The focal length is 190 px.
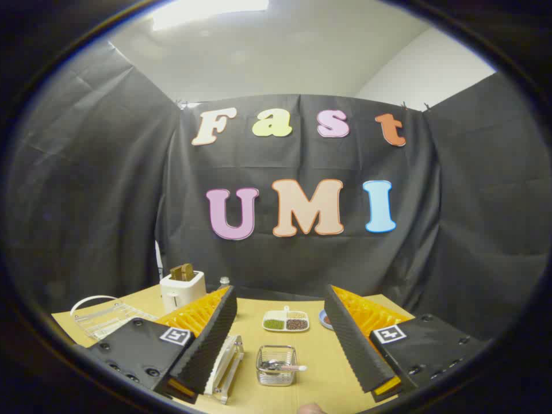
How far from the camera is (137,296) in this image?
60.4 centimetres

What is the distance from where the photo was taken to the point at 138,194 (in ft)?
2.913

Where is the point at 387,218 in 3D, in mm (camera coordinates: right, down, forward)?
(588, 63, 872)

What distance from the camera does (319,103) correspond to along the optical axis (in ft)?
3.603

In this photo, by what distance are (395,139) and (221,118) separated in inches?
47.08

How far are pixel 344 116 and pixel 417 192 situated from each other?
28.30 inches

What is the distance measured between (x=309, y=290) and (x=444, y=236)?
2.818 ft

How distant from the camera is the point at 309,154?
3.336 ft

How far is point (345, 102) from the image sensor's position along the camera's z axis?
107.5 cm

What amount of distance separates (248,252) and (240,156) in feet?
2.083

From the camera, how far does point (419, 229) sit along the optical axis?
823 mm

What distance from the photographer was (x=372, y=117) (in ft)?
3.347

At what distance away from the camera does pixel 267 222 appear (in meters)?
0.964

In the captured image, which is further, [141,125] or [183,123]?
[183,123]

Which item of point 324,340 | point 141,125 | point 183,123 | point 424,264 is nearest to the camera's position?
point 324,340

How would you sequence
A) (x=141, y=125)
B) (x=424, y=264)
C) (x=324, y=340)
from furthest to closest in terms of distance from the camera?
1. (x=141, y=125)
2. (x=424, y=264)
3. (x=324, y=340)

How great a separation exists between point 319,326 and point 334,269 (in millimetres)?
406

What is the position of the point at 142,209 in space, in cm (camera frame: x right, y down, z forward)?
(-79.6, 0.7, 92.0)

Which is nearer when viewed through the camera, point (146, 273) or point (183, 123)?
point (146, 273)

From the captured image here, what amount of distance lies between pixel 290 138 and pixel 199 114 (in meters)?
0.767

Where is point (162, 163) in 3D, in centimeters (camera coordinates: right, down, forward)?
(-77.2, -34.4, 108.1)

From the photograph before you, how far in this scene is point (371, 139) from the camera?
992 millimetres

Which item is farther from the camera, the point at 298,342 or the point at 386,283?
the point at 386,283
